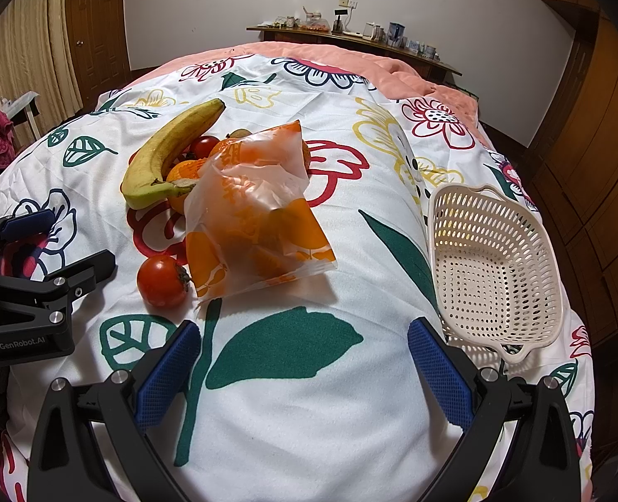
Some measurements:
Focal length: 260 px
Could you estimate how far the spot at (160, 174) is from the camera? 14.3 centimetres.
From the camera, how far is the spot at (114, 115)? 19.1 centimetres.
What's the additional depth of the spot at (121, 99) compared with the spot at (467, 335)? 29.2 centimetres.
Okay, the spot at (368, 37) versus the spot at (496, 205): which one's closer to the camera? The spot at (496, 205).
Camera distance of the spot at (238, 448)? 6.4 centimetres.
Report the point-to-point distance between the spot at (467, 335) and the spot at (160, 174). 23.7 centimetres.
